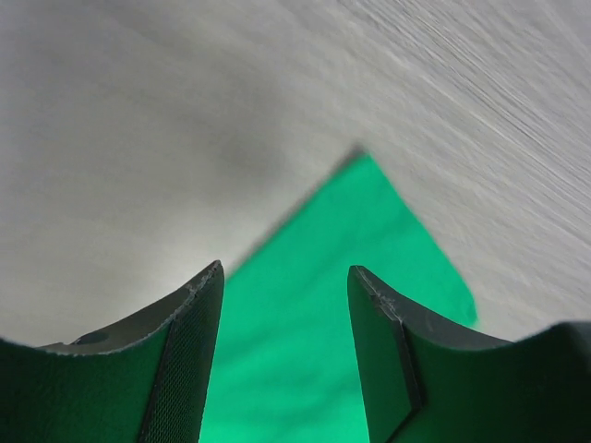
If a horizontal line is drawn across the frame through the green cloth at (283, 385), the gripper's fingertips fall above it.
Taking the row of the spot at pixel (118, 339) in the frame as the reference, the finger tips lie above it.
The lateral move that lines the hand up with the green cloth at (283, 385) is 0.2 in to the left.
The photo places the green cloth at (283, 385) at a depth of 9.0 in.
